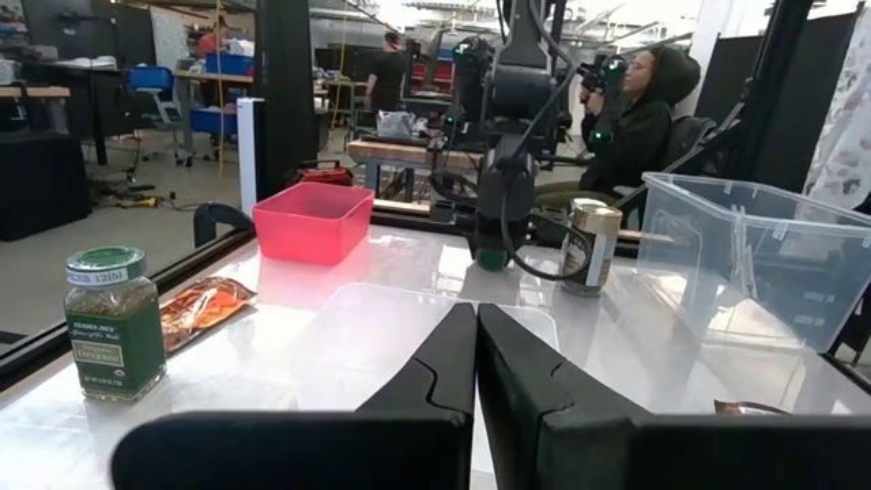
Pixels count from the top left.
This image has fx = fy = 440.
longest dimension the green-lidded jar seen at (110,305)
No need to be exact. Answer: 113 mm.
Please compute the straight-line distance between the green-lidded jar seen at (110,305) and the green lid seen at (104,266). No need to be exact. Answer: 28 mm.
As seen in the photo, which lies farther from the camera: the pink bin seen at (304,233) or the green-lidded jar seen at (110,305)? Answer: The pink bin.
